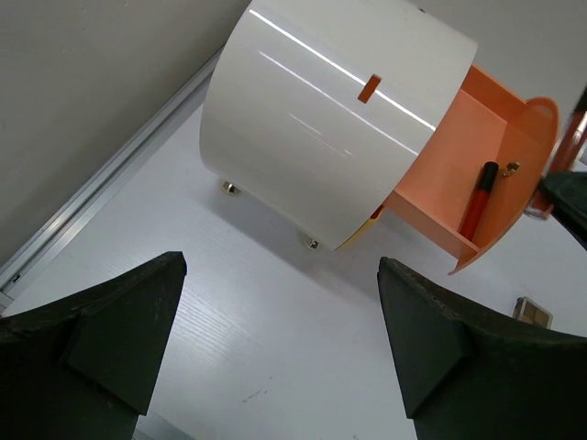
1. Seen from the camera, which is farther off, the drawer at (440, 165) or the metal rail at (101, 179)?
The metal rail
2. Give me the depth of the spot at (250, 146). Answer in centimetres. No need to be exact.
29 centimetres
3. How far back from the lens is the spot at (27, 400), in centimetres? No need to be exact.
7 centimetres
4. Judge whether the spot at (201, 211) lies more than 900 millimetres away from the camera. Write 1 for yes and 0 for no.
0
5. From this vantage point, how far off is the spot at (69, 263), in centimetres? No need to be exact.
39 centimetres
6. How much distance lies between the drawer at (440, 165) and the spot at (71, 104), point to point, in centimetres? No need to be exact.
37 centimetres
